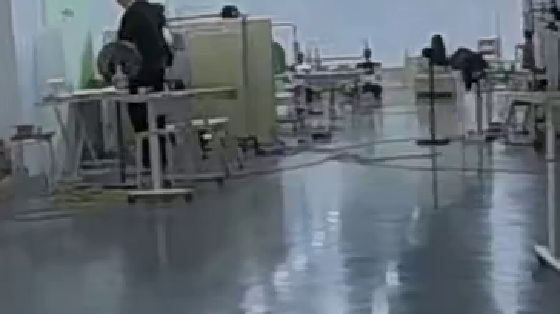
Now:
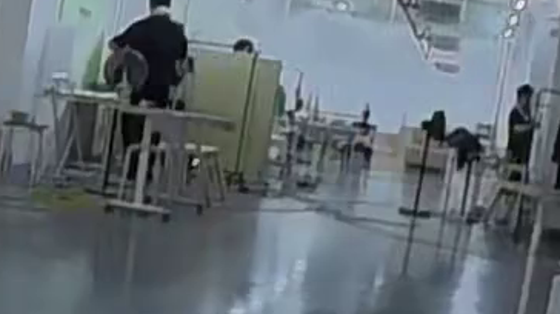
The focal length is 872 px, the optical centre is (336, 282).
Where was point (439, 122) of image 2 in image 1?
[438, 47]
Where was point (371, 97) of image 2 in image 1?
[369, 36]
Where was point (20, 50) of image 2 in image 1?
[13, 64]
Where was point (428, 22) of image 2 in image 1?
out of view
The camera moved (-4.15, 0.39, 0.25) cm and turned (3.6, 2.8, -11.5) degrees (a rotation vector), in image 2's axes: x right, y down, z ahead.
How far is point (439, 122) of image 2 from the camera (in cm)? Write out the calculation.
Same point in image 1: (438, 47)
Lens distortion: too large to triangulate
Depth by eye: about 749.2 cm
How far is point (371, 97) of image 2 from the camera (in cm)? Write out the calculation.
Same point in image 1: (369, 36)
Lens distortion: too large to triangulate
Depth by eye: about 770.4 cm
